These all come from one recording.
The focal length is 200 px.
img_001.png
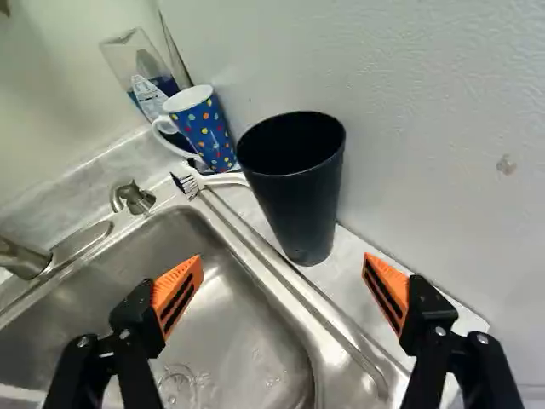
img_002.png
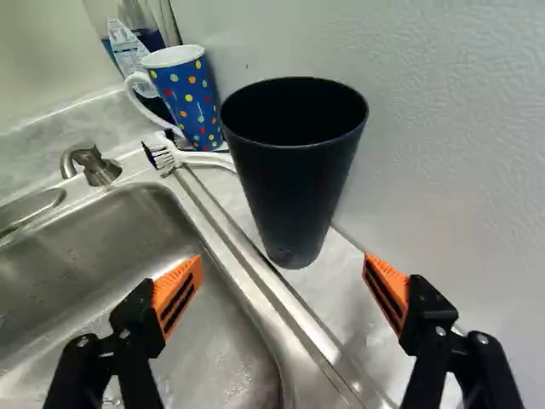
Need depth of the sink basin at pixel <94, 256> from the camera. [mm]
The picture puts the sink basin at pixel <94, 256> at a depth of 356 millimeters.
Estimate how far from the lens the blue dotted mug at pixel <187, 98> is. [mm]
The distance between the lens and the blue dotted mug at pixel <187, 98> is 298 millimeters.
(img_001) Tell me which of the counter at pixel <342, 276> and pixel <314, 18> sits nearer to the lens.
Comparing the counter at pixel <342, 276> and pixel <314, 18>, the smaller distance from the camera belongs to pixel <314, 18>.
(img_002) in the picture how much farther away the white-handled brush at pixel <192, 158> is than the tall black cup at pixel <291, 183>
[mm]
The offset in depth of the white-handled brush at pixel <192, 158> relative to the tall black cup at pixel <291, 183> is 215 millimeters.
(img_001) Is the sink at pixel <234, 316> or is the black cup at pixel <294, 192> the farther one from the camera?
Of the sink at pixel <234, 316> and the black cup at pixel <294, 192>, the one with the larger depth is the sink.
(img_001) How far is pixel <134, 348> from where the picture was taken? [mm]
Measured from the camera, pixel <134, 348> is 97 millimeters away.
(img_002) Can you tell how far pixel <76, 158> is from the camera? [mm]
From the lens, pixel <76, 158> is about 304 millimeters away.
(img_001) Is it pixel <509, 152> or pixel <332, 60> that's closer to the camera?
Depth-wise, of pixel <509, 152> and pixel <332, 60>, the nearer is pixel <509, 152>.
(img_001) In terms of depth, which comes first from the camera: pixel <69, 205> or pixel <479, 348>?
When pixel <69, 205> and pixel <479, 348> are compared by distance to the camera, the closer is pixel <479, 348>.
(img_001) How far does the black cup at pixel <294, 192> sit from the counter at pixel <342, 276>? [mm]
The segment joining the counter at pixel <342, 276> and the black cup at pixel <294, 192> has a length of 158 millimeters.
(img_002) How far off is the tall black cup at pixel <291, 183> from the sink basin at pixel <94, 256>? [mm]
The sink basin at pixel <94, 256> and the tall black cup at pixel <291, 183> are 424 millimeters apart.
